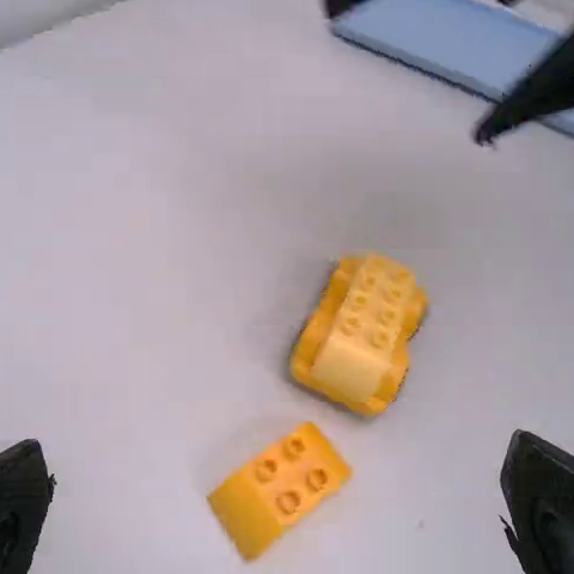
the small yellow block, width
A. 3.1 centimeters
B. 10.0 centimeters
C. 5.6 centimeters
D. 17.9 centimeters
A
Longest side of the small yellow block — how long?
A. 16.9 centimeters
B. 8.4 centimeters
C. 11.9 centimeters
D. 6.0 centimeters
D
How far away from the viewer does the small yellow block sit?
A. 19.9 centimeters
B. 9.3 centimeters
A
